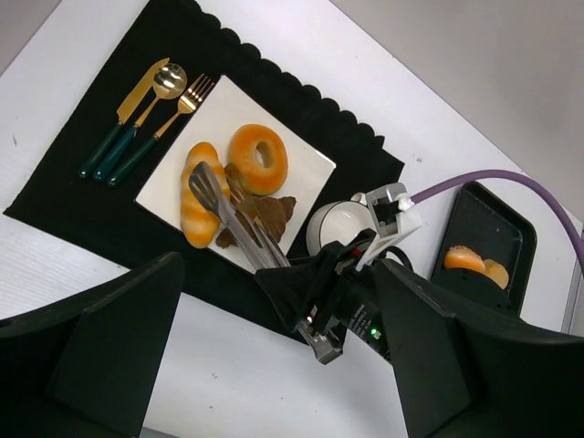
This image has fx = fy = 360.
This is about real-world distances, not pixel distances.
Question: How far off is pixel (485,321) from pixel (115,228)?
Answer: Approximately 43.8 centimetres

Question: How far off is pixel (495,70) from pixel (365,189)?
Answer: Approximately 29.7 centimetres

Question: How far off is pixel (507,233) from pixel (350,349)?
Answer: Approximately 44.2 centimetres

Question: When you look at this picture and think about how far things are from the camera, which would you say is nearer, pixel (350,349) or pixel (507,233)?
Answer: Pixel (350,349)

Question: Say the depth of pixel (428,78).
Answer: Approximately 66.8 centimetres

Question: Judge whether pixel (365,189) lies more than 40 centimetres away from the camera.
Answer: Yes

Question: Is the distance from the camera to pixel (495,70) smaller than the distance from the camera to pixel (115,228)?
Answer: No

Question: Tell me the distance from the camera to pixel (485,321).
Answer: Approximately 8.0 centimetres

